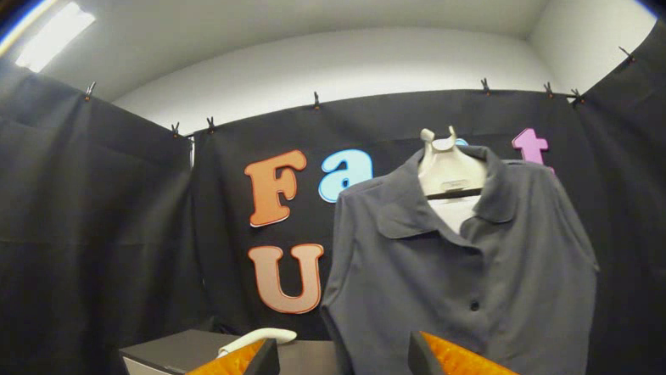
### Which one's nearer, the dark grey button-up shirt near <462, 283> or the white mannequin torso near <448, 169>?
dark grey button-up shirt

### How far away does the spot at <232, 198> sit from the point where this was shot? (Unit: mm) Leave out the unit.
1229

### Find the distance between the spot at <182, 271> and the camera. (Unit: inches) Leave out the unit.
41.0

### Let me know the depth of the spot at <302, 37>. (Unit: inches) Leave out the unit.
80.4

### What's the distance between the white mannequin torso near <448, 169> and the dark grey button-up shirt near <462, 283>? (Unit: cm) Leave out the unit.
22.1

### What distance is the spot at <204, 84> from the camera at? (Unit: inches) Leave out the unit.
79.9

